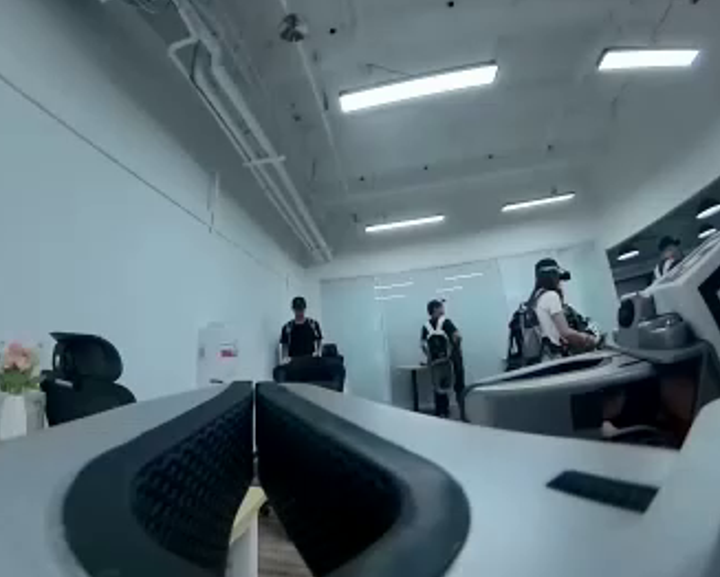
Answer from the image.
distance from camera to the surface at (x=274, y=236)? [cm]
440.8cm

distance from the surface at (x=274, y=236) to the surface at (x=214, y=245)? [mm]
1813mm

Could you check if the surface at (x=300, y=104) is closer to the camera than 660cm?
yes

